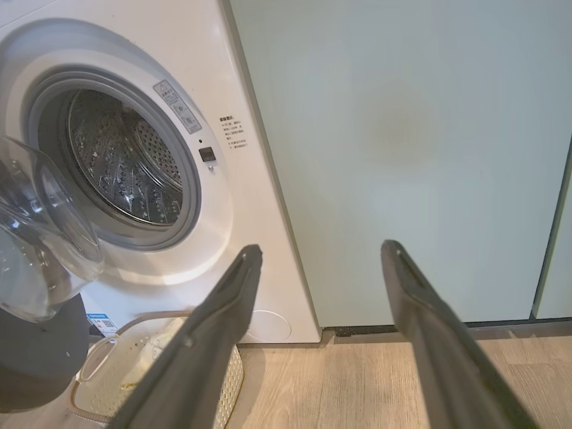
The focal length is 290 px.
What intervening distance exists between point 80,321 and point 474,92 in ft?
2.296

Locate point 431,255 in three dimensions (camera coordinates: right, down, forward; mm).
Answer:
(249, 71, 472)

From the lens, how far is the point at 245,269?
9.0 cm

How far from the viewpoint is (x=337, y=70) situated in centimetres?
36.0

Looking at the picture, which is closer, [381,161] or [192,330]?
[192,330]

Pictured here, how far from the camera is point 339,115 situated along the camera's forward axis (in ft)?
1.274

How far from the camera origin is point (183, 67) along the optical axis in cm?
40.0

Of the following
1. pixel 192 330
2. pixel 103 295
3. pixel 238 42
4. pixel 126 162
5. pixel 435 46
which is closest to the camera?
pixel 192 330

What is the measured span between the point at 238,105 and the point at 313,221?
210 mm

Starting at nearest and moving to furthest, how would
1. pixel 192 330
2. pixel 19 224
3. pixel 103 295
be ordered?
pixel 192 330 < pixel 19 224 < pixel 103 295

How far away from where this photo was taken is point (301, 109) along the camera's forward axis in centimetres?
39.6

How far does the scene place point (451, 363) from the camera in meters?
0.058

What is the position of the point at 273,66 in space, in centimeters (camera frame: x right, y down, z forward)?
(-1.7, -19.0, 37.5)

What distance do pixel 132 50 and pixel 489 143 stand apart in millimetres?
505

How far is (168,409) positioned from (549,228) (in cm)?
56.0

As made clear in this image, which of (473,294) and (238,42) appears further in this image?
(473,294)

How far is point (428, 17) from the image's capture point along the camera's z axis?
31.0cm

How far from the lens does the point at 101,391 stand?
0.610m

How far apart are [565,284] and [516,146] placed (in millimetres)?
298

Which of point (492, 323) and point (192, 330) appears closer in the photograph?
point (192, 330)

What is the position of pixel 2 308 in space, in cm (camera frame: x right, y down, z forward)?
(-35.8, 11.8, 38.9)

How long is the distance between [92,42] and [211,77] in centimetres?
18.3

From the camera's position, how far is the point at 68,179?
0.610 m
